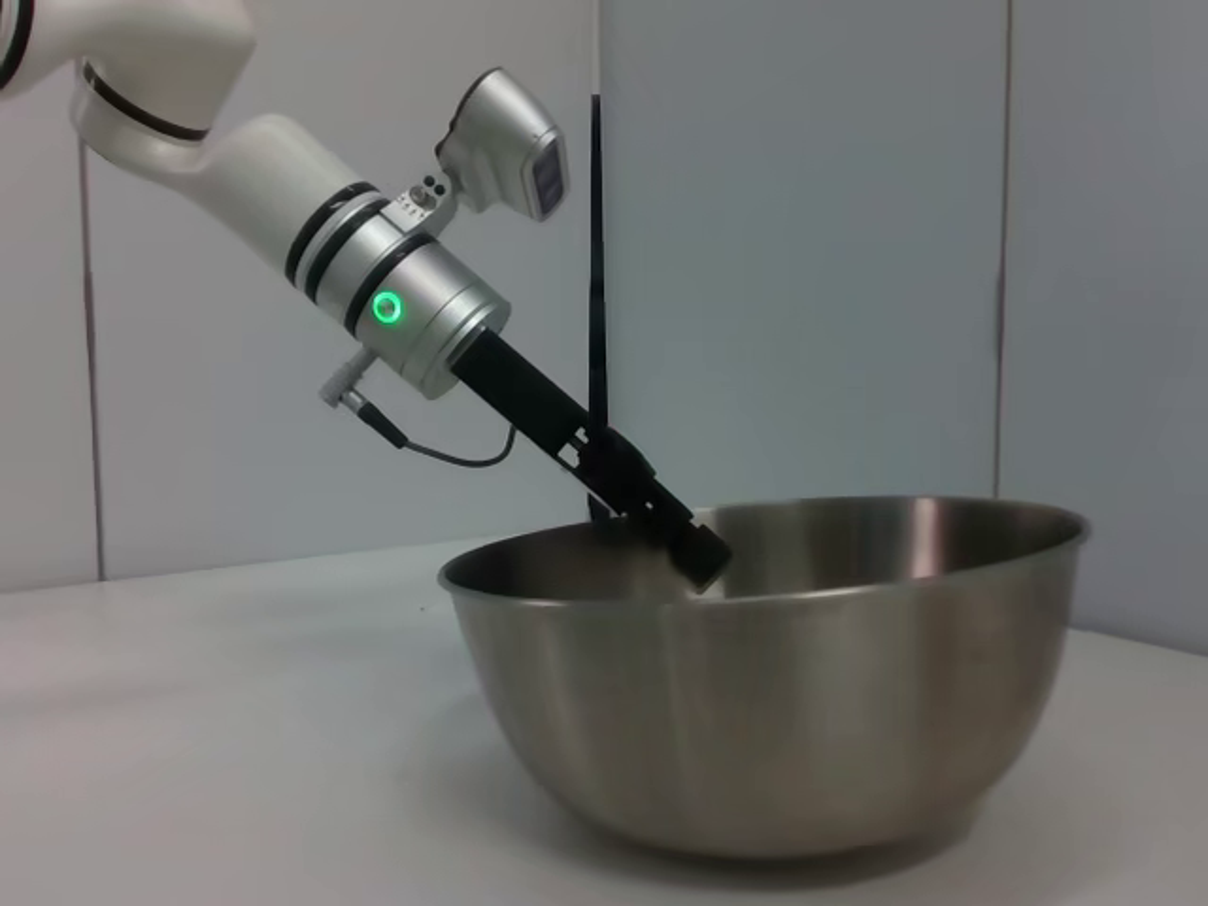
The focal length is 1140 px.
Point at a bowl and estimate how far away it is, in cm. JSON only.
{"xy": [833, 703], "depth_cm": 31.4}
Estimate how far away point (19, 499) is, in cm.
75.4
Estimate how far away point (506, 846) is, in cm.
37.3
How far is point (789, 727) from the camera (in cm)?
31.6
